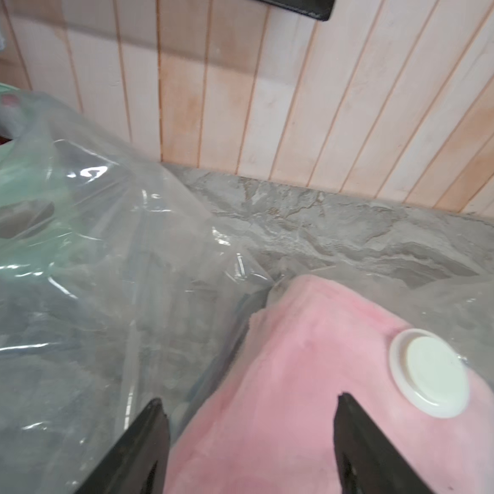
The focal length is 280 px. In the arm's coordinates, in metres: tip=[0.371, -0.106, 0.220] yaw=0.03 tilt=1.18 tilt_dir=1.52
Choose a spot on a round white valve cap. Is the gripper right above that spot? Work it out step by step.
Round white valve cap: pixel (428, 371)
Spot straight below the gripper: (205, 468)
Error right in the image ≈ 0.135 m
Error up in the image ≈ 0.041 m
Image right, in the arm's axes = (cos(yaw), sin(yaw)) = (cos(0.03), sin(0.03)) = (1.000, 0.030)
Image up, in the arm's axes = (-sin(yaw), cos(yaw)) = (-0.030, 1.000)
Move = error right × image right + error up × image up = 0.135 × (1.000, 0.030) + 0.041 × (-0.030, 1.000) = (0.134, 0.045) m
Target = tip + move = (0.371, -0.106) + (0.134, 0.045) = (0.505, -0.061) m
Length of the move = √(0.134² + 0.045²) = 0.141 m
Lined up (within 0.02 m)? 0.141 ≥ 0.02, so no
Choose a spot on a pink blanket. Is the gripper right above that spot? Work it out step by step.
Pink blanket: pixel (256, 442)
Spot straight below the gripper: (205, 468)
Error right in the image ≈ 0.020 m
Error up in the image ≈ 0.002 m
Image right, in the arm's axes = (cos(yaw), sin(yaw)) = (cos(0.03), sin(0.03)) = (1.000, 0.030)
Image up, in the arm's axes = (-sin(yaw), cos(yaw)) = (-0.030, 1.000)
Move = error right × image right + error up × image up = 0.020 × (1.000, 0.030) + 0.002 × (-0.030, 1.000) = (0.020, 0.003) m
Target = tip + move = (0.371, -0.106) + (0.020, 0.003) = (0.391, -0.103) m
Length of the move = √(0.020² + 0.003²) = 0.02022 m
Lined up (within 0.02 m)? 0.02022 ≥ 0.02, so no
